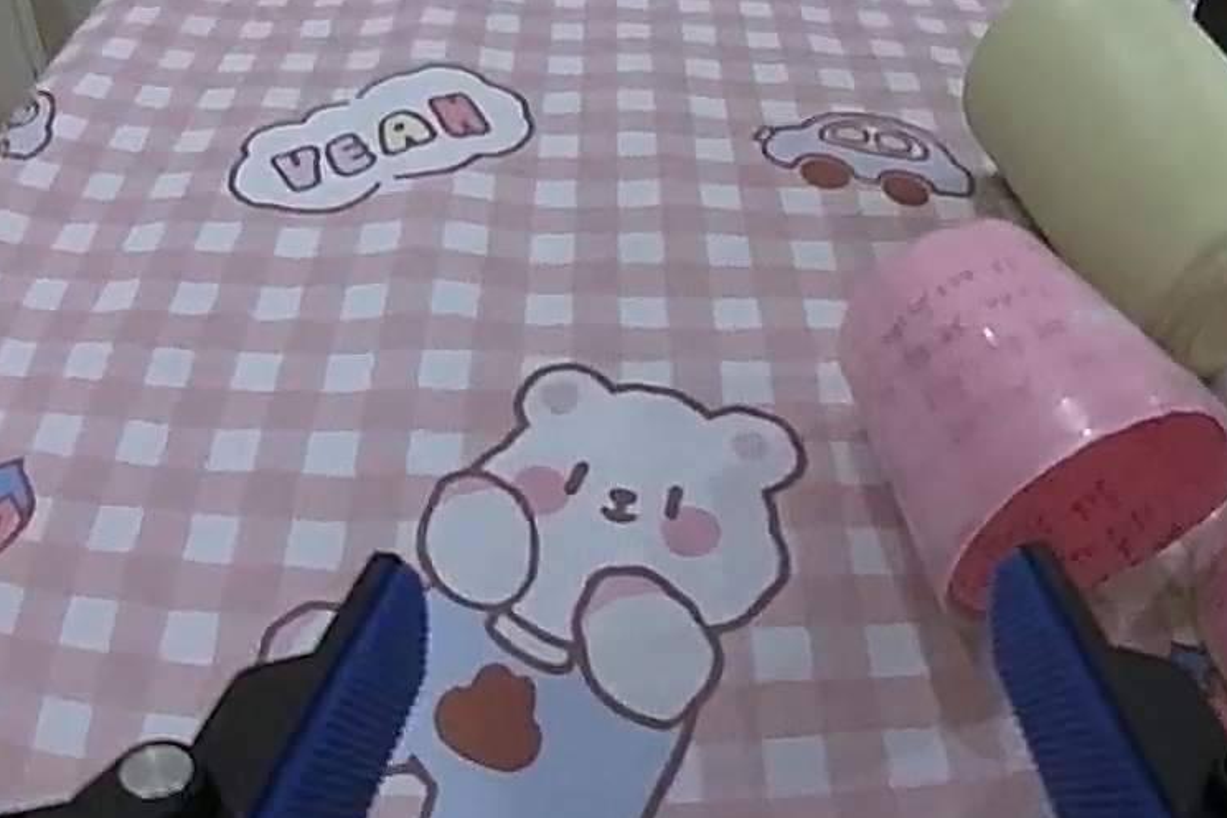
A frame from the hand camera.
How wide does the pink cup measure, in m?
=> ~0.061 m
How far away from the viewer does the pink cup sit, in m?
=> ~0.177 m
